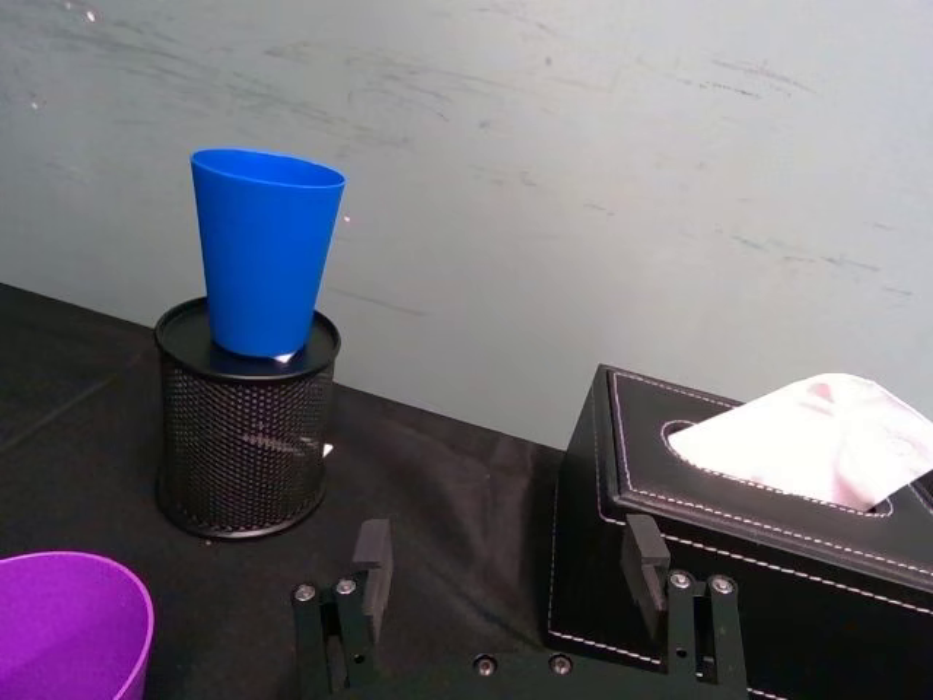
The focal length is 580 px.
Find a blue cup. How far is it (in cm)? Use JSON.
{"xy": [267, 204], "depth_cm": 22.0}
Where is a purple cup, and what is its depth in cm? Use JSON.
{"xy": [76, 611], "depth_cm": 20.4}
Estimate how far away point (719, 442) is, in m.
0.274
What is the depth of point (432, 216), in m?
0.632
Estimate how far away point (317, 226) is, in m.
0.236
